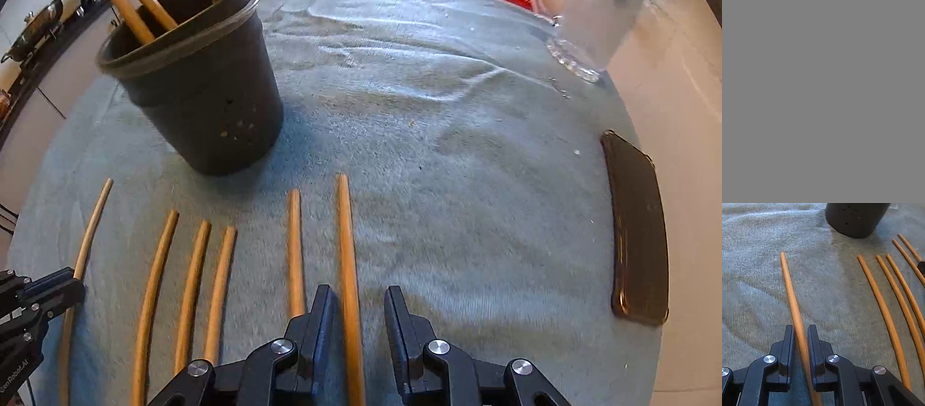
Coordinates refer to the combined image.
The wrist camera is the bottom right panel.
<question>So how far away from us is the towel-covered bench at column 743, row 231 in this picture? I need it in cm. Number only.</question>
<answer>15.1</answer>
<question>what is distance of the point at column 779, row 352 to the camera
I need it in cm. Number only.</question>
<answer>8.7</answer>
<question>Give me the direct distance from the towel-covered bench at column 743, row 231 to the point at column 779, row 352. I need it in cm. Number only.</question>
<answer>15.4</answer>
